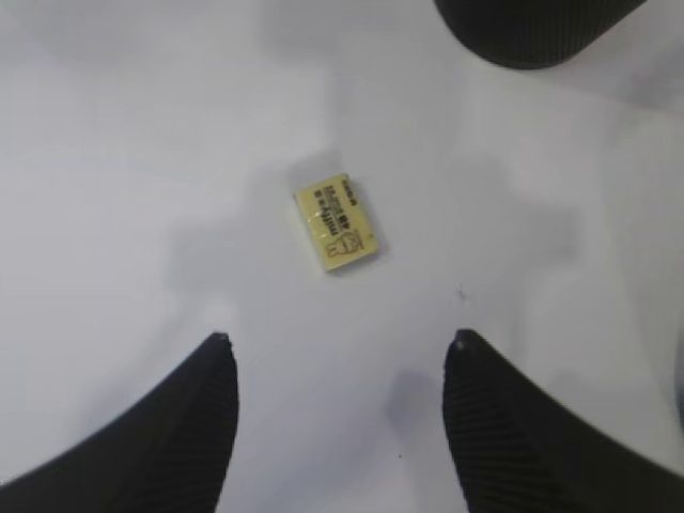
finger-to-yellow eraser at (338, 222) gap: 8 centimetres
